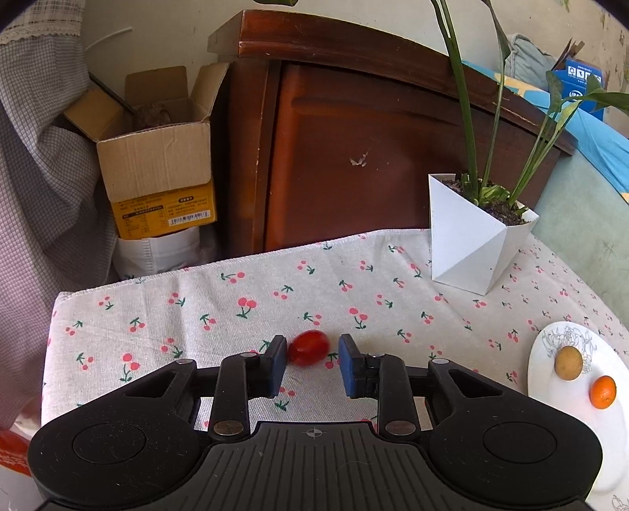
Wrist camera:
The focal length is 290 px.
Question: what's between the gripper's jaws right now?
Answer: a small red tomato-like fruit

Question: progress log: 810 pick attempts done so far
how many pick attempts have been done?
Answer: 810 pick attempts

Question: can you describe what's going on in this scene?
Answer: a black two-jaw gripper is reaching over a table covered with a white cherry-print cloth. there's a plate with a couple of small round items on the right and a plant in a white pot near the back. behind the table you can see a dark reddish-brown wooden panel and an open cardboard box.

Question: what is distance of the wooden cabinet at (372, 149) to the camera
Give it in millimeters. Answer in JSON.
Answer: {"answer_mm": 206}

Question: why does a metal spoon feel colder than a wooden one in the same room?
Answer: metal conducts heat away from your hand faster than wood does.

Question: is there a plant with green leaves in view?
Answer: yes, there's a green leafy plant growing in a pot.

